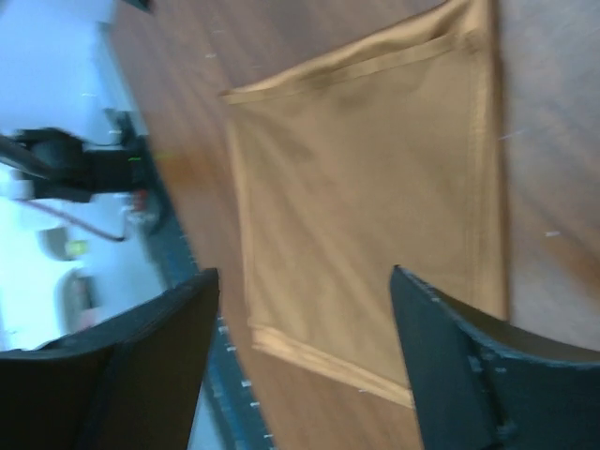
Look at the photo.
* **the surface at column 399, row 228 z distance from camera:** 239 mm
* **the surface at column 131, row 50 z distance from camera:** 545 mm
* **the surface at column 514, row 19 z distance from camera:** 178 mm
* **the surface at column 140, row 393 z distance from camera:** 80 mm
